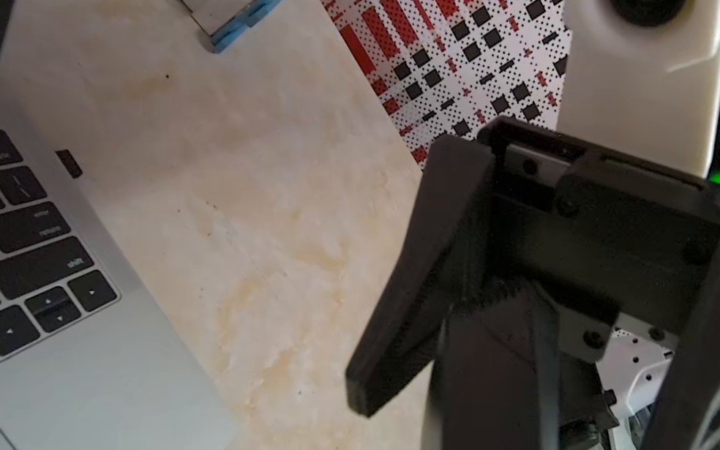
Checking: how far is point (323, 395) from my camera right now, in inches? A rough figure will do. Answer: Its depth is about 15 in.
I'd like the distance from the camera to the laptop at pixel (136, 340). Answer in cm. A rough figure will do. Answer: Approximately 28 cm.
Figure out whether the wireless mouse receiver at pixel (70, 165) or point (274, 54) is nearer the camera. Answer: The wireless mouse receiver at pixel (70, 165) is nearer the lens.
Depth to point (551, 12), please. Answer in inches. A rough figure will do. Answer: Somewhere near 24 in.
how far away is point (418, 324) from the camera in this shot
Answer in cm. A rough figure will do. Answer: The depth is 14 cm.
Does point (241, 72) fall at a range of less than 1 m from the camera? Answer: yes
